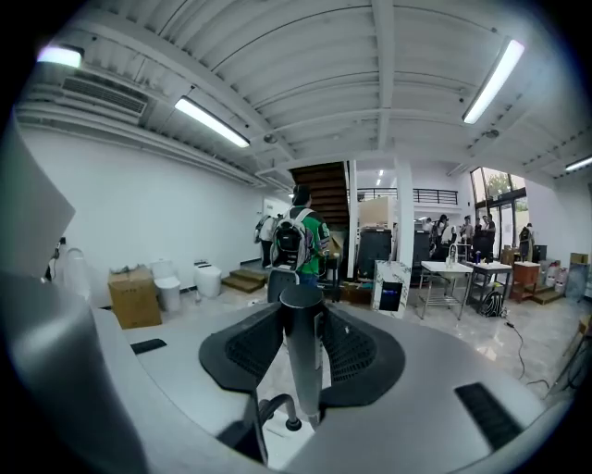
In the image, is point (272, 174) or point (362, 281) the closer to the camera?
point (362, 281)

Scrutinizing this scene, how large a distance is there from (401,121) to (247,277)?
4.065 meters

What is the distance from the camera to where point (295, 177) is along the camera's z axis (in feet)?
11.034

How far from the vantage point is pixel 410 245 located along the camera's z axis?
1.898 m

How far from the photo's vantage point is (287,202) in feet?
18.755

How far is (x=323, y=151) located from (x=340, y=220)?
215.9cm

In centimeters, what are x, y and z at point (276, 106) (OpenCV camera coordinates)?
(-36.7, -174.8, 147.4)

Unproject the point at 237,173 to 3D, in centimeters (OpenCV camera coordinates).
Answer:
(-146.7, -139.5, 279.1)

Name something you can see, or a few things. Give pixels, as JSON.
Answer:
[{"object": "dark handle", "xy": [301, 356]}, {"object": "hose", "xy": [270, 408]}]

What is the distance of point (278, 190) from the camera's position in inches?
190.29

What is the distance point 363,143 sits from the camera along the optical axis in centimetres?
216.6

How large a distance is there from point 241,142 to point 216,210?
1.737m

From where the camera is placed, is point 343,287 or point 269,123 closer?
point 269,123

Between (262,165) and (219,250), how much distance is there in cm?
221.0

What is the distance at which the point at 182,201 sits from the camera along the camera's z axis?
2116 mm

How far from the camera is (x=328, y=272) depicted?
8.521 feet

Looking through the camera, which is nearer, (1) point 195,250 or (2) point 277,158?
(1) point 195,250

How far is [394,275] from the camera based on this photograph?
165.0 cm
